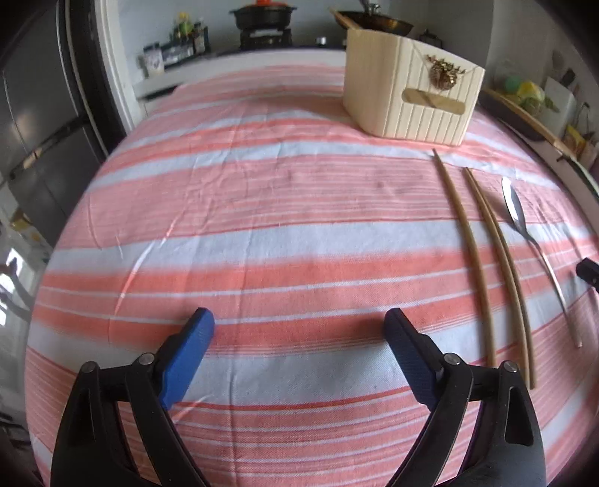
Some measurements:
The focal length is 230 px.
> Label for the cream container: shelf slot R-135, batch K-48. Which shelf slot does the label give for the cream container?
The label gives shelf slot R-135 for the cream container.
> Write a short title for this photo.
Kitchen table from a gripper's view
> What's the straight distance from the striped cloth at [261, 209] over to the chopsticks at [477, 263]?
Roughly 16 centimetres
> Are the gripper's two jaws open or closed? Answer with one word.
Open
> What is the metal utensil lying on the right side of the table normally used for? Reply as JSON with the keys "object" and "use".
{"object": "spoon", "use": "eating or stirring food"}
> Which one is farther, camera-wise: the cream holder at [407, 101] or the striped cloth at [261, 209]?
The cream holder
